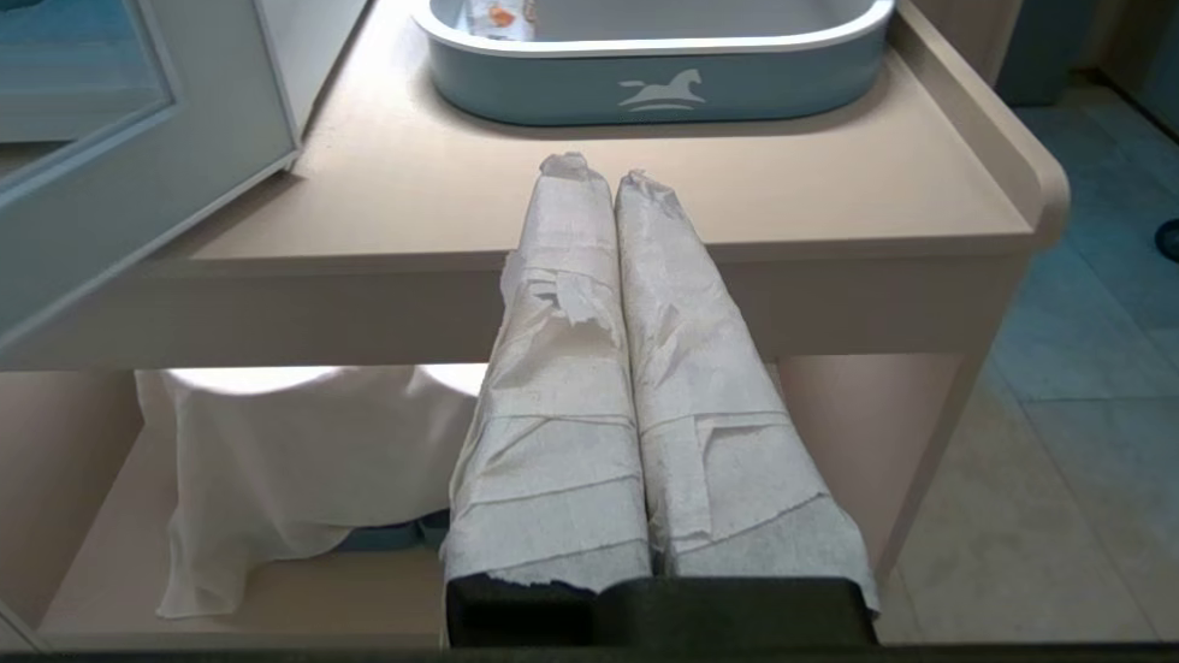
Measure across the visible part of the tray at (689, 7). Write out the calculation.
Physical size ≈ 33.4 cm
Edge pixels: (415, 16), (894, 1)
Apparent size = √((894 - 415)² + (16 - 1)²) = 479 px
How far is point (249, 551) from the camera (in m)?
0.810
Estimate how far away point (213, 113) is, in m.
0.447
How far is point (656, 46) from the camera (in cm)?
50.6
